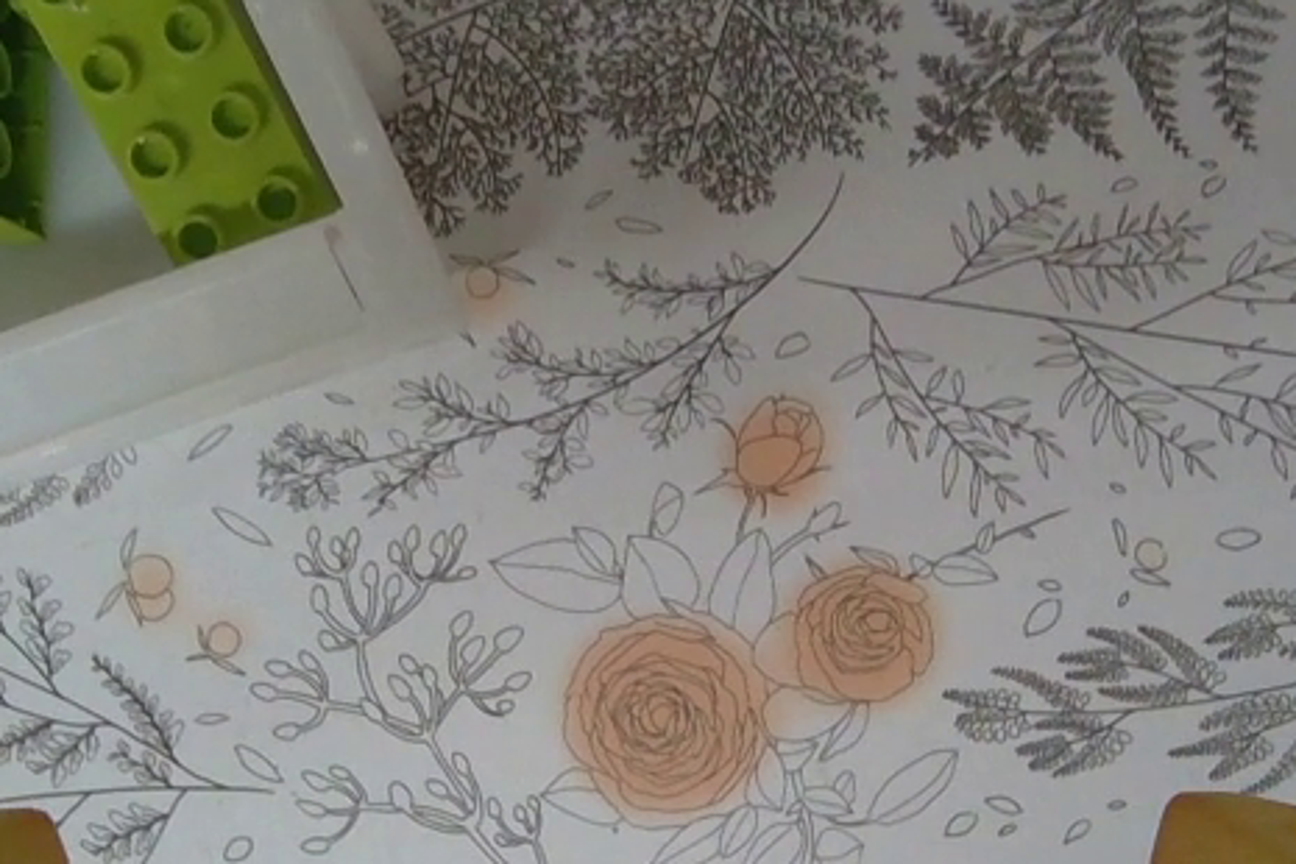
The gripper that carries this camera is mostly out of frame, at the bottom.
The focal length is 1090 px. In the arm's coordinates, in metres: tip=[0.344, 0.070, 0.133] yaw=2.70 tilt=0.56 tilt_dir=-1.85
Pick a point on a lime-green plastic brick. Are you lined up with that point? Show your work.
Lime-green plastic brick: at (129, 1)
Going straight down, the gripper lands at: (667, 696)
Offset right in the image ≈ -0.089 m
Offset up in the image ≈ 0.124 m
Image right, in the arm's axes = (cos(yaw), sin(yaw)) = (cos(2.70), sin(2.70)) = (-0.904, 0.427)
Image up, in the arm's axes = (-sin(yaw), cos(yaw)) = (-0.427, -0.904)
Move = offset right * image right + offset up * image up = -0.089 * (-0.904, 0.427) + 0.124 * (-0.427, -0.904) = (0.028, -0.150) m
Goal = tip + move = (0.344, 0.070) + (0.028, -0.150) = (0.372, -0.080) m
Distance to move = sqrt(0.028^2 + (-0.150)^2) = 0.153 m
Lined up (within 0.02 m)? 0.153 >= 0.02, so no
